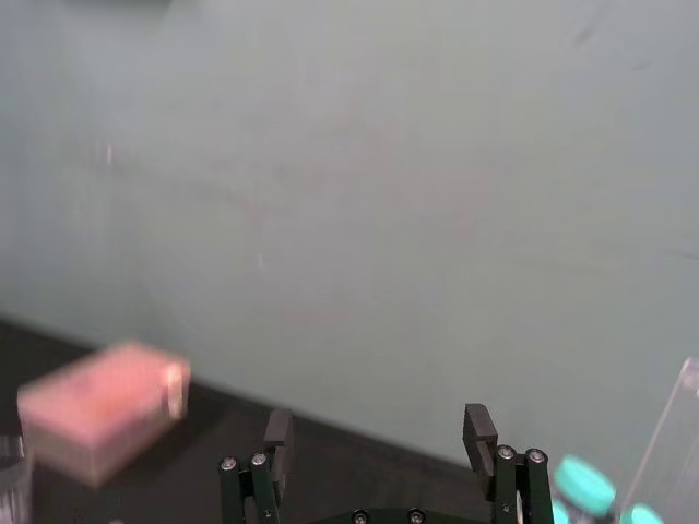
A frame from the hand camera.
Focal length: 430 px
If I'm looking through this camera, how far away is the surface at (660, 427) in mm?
641 millimetres
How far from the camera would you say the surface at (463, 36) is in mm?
582 millimetres
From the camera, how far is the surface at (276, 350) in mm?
795 millimetres
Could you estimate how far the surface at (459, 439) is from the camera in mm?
737 millimetres
